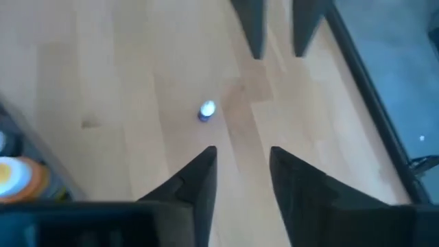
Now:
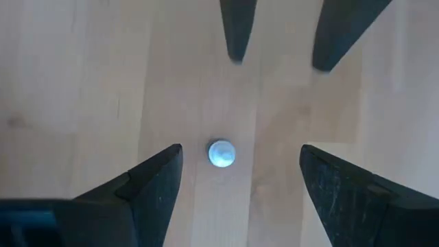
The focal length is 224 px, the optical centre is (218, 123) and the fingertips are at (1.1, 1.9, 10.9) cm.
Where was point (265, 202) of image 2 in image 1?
[236, 131]
